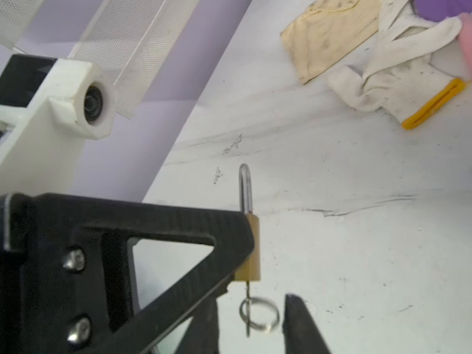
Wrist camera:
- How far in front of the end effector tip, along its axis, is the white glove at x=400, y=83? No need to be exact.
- 0.26 m
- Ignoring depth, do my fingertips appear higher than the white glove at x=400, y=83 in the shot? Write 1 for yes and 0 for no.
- 0
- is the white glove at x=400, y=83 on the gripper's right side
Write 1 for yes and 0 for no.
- 1
